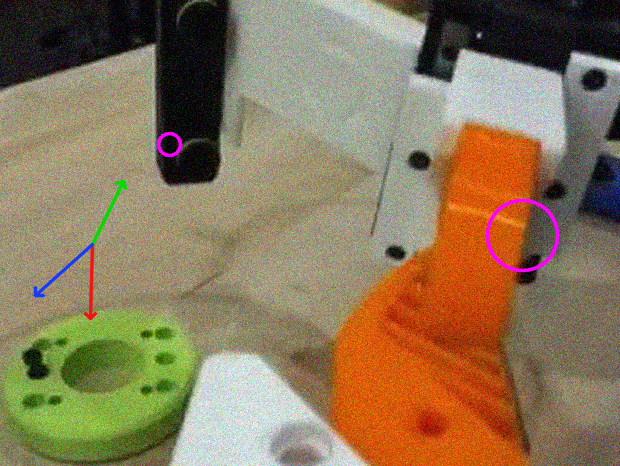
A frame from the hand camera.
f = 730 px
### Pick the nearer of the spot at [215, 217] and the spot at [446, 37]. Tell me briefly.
Looks like the spot at [446, 37].

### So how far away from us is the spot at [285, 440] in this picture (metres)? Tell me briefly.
Around 0.086 m.

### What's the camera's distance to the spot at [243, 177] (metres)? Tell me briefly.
Maybe 0.550 m.

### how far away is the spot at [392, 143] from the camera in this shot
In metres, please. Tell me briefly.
Somewhere near 0.231 m.

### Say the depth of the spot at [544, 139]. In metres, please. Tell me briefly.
Its depth is about 0.161 m.

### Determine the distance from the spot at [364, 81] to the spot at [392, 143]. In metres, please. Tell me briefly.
About 0.021 m, straight-line.

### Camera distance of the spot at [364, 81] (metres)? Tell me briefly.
About 0.231 m.

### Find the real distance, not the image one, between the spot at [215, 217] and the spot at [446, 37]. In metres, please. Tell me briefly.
0.307 m

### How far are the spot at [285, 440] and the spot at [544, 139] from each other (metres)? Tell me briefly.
roughly 0.104 m

